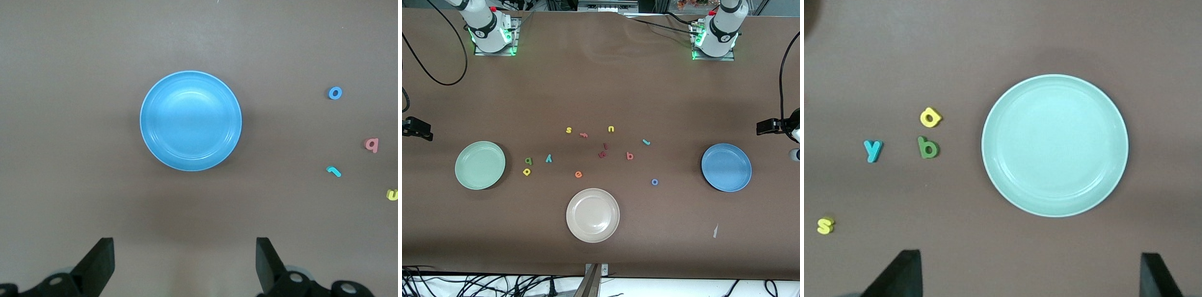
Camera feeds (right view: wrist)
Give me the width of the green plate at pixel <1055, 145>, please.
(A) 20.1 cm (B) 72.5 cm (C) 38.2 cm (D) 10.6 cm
(A) 20.1 cm

